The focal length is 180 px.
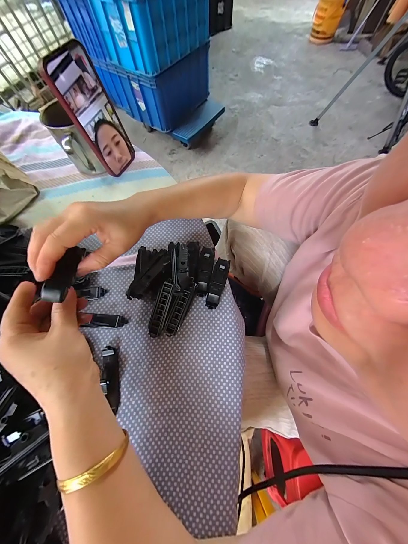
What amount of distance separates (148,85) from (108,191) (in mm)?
1352

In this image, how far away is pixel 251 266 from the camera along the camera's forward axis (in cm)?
41.8

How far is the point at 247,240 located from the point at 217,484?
1.159 feet

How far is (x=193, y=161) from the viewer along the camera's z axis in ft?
5.019

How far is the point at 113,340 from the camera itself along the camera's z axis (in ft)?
0.838

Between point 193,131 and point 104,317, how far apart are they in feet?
5.417

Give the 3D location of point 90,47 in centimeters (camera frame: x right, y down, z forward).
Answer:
(-94.5, -186.2, 153.3)

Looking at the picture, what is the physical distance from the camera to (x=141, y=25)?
0.952m

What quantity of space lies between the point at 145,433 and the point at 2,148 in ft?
2.063

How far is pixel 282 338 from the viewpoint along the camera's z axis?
11.75 inches

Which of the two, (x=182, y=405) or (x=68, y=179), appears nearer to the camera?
(x=182, y=405)

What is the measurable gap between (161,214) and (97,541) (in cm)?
29.1

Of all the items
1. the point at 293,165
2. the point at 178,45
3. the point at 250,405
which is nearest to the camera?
the point at 250,405

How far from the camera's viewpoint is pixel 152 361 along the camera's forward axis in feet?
0.801

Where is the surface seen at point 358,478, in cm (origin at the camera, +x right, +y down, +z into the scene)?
(11.8, 15.8, 14.1)

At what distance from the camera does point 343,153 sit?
1546mm

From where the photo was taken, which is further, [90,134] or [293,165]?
[293,165]

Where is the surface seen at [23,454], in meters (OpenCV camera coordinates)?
(-0.174, 0.176, 0.178)

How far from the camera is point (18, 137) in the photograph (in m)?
0.412

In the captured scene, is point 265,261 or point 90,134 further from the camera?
point 265,261

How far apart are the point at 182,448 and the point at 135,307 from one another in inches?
7.05

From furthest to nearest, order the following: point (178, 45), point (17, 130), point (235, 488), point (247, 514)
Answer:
point (178, 45) > point (247, 514) > point (17, 130) > point (235, 488)

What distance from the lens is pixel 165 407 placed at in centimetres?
22.6
